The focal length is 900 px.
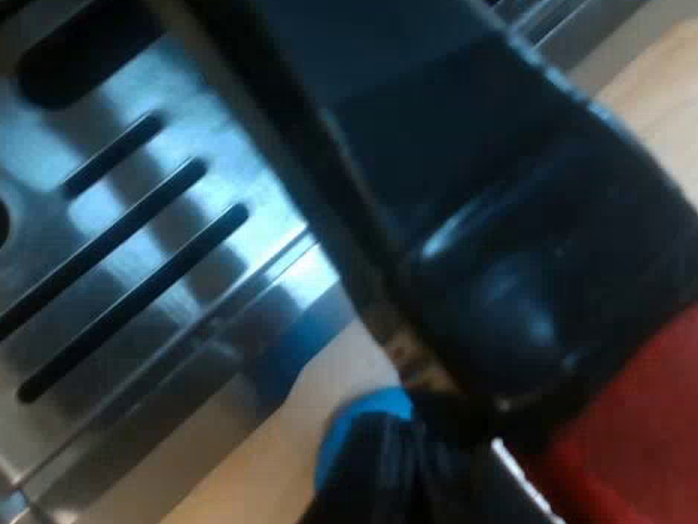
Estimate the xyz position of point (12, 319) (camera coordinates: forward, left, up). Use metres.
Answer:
(0.214, 0.078, -0.013)

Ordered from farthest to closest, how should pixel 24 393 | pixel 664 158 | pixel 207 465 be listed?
1. pixel 664 158
2. pixel 207 465
3. pixel 24 393

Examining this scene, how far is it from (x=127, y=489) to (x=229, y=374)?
3.7 centimetres

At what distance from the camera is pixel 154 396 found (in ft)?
0.698

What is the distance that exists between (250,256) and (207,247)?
0.034ft

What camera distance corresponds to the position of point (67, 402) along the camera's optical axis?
0.208 meters

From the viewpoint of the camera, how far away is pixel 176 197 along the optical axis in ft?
0.730

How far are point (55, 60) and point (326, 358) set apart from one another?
4.35 inches

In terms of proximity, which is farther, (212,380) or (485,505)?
(212,380)

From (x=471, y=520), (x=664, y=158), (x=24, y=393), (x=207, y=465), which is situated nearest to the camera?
(x=471, y=520)

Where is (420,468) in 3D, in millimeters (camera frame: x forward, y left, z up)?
(99, -8, -23)

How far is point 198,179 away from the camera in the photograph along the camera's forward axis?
22.4 centimetres

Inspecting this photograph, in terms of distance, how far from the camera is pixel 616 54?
0.905 ft

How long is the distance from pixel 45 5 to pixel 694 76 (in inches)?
8.00

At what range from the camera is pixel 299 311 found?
0.224 m

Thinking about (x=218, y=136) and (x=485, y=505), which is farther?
(x=218, y=136)

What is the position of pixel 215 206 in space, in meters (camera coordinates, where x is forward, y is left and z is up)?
(0.223, 0.033, 0.014)

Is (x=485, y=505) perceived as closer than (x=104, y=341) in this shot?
Yes

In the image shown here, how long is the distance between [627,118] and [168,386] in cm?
17.5

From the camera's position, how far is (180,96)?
0.230m

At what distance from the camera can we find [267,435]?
0.863 feet

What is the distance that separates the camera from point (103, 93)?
229 millimetres

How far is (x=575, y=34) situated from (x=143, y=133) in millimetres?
117
